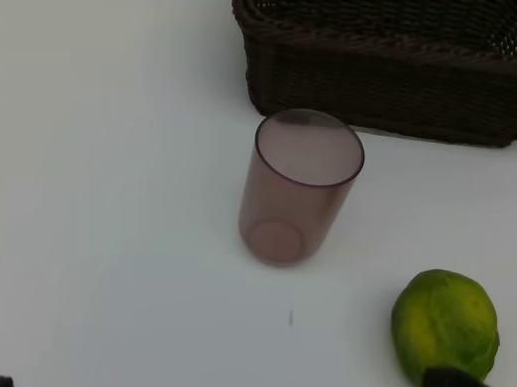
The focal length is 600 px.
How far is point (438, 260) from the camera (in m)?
0.454
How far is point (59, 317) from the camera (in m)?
0.393
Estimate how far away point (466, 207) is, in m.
0.490
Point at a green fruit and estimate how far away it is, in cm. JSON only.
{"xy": [444, 317], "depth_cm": 36.2}
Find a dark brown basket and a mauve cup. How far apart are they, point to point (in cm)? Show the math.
Dark brown basket: pixel (420, 68), depth ≈ 45.9 cm
Mauve cup: pixel (307, 159), depth ≈ 40.5 cm
Difference in the image plane ≈ 12.0 cm
Depth difference = 45.9 - 40.5 = 5.4 cm
Straight-line distance = √(difference in the image plane² + depth difference²) = √(12.0² + 5.4²) = 13.2 cm
